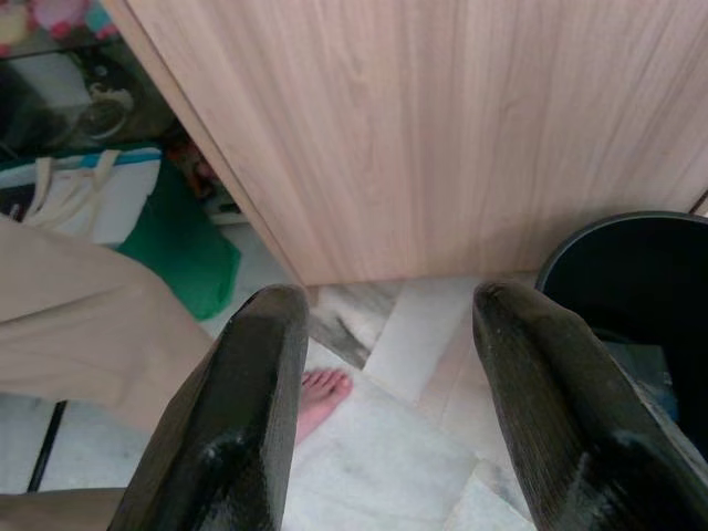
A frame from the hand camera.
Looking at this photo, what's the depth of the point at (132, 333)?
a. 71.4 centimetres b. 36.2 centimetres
b
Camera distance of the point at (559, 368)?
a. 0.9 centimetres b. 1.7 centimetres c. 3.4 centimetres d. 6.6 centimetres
d
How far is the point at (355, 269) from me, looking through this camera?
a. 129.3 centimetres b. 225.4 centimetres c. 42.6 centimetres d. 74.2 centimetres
d
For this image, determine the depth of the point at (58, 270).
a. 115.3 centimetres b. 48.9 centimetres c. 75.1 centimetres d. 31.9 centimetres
d
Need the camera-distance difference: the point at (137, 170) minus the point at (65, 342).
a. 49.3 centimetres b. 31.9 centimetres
a
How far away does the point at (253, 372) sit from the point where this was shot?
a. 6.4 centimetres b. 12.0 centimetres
a
